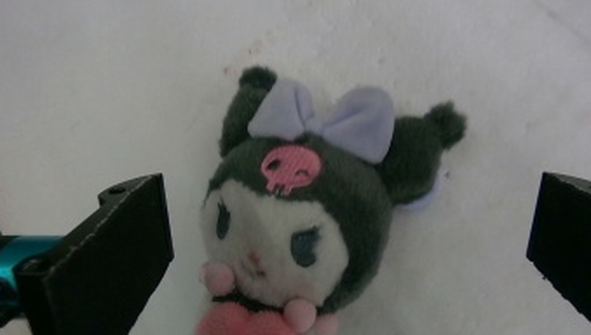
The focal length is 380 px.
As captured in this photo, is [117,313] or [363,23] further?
[363,23]

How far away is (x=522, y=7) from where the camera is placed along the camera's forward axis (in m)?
0.157

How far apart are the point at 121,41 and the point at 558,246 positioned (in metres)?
0.214

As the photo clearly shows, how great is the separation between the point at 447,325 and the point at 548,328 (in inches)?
1.31

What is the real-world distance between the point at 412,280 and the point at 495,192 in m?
0.046

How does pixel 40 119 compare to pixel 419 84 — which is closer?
pixel 419 84

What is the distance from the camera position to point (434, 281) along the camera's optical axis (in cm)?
13.9

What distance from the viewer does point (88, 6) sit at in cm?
21.8

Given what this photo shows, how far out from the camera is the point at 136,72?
0.198 meters

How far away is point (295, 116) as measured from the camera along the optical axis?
4.91 inches

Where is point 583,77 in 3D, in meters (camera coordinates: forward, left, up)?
(0.144, -0.113, 0.035)

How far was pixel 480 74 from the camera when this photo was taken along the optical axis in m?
0.154

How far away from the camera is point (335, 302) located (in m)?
0.113

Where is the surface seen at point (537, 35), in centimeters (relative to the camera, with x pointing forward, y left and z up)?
(15.2, -10.0, 5.4)

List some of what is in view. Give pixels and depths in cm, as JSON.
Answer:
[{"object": "plush toy", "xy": [288, 232], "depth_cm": 10.7}]

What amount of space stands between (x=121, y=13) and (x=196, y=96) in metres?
0.073

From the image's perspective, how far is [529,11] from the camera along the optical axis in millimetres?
156

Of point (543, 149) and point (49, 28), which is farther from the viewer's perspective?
point (49, 28)
